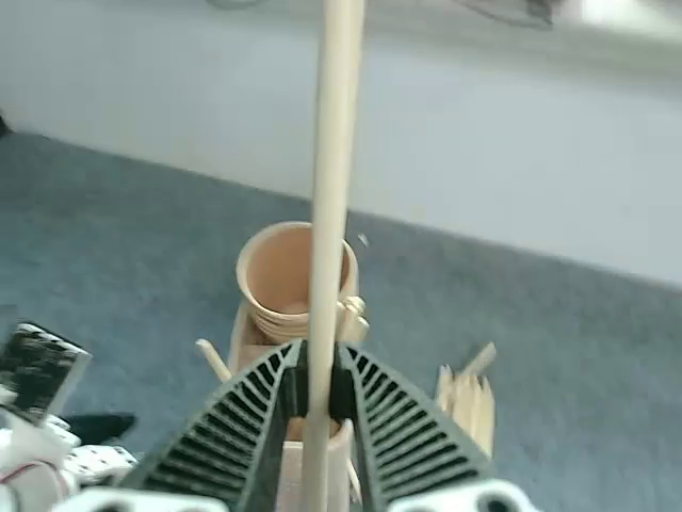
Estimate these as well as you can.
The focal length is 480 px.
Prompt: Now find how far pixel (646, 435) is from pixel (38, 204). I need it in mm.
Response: 718 millimeters

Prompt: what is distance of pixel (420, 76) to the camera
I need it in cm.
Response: 46.6 centimeters

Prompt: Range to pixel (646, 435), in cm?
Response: 41.5 centimeters

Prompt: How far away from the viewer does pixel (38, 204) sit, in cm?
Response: 61.5 centimeters

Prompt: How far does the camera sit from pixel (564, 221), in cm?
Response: 52.8 centimeters

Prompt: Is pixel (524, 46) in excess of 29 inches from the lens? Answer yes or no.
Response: no

